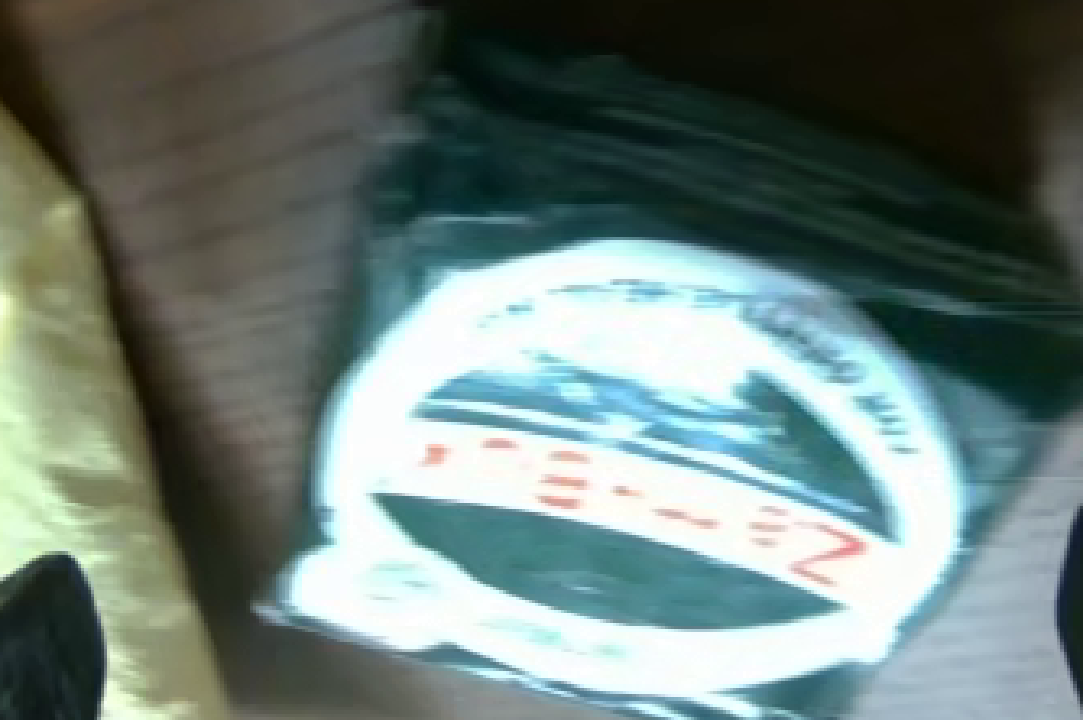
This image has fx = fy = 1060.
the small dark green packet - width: 2.3 in.
